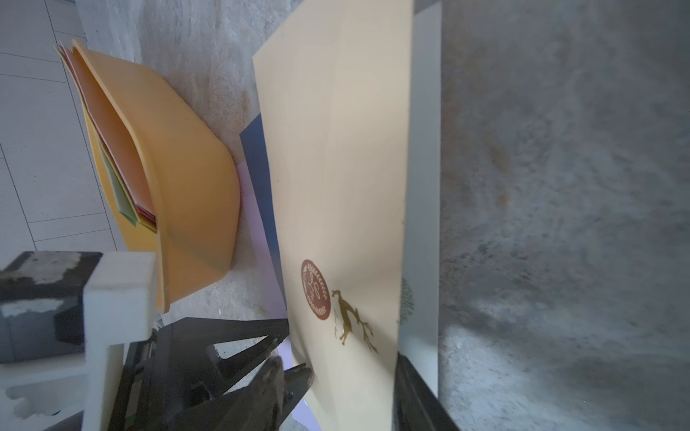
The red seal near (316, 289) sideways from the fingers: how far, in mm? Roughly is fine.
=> 12 millimeters to the left.
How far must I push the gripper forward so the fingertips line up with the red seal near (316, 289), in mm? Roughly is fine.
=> 53 millimeters.
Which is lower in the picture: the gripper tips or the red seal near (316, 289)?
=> The gripper tips.
